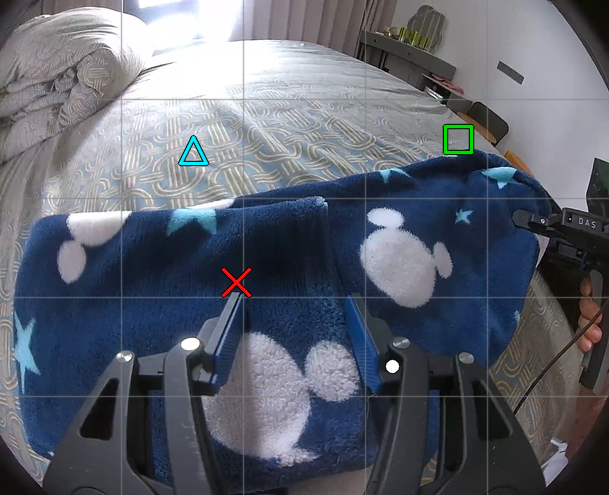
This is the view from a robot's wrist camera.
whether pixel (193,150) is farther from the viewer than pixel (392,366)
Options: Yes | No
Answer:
Yes
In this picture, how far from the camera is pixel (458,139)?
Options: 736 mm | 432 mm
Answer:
432 mm
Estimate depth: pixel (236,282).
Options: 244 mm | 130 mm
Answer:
130 mm
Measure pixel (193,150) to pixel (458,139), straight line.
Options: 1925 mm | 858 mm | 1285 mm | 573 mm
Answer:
573 mm
